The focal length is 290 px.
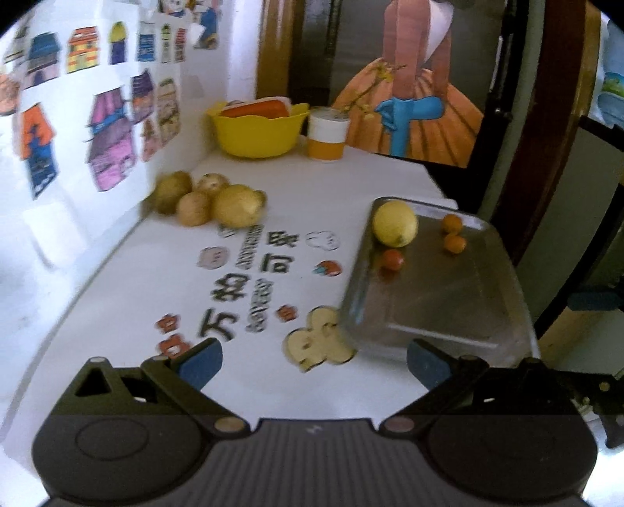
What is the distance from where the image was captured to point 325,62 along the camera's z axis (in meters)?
0.705

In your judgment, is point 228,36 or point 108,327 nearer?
point 108,327

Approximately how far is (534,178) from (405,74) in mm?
552

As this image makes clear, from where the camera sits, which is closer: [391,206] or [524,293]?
[391,206]

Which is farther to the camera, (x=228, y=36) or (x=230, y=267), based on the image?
(x=228, y=36)

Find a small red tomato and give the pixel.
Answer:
(392, 259)

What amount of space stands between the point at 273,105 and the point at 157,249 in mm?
343

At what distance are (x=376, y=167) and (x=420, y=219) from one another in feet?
0.692

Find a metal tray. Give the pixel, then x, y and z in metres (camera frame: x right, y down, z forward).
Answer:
(449, 308), at (0.141, 0.040, 0.279)

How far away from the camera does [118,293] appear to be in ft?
0.797

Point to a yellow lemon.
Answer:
(395, 223)

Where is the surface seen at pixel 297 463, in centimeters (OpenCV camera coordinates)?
(-0.3, 3.5, 4.4)

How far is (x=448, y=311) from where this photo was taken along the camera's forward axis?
0.276m

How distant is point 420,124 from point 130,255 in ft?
3.106

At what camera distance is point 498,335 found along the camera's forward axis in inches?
9.78

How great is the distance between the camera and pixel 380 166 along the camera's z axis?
0.579 m

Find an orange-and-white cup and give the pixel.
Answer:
(327,135)

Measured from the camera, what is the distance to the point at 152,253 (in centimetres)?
29.5

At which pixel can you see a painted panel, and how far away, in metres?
(410, 98), 0.795 metres

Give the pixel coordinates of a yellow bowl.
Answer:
(257, 131)

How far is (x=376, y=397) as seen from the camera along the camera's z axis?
0.202 m

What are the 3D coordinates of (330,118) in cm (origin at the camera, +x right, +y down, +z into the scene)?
(3.0, -29.1, 49.9)

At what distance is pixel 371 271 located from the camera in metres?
0.313
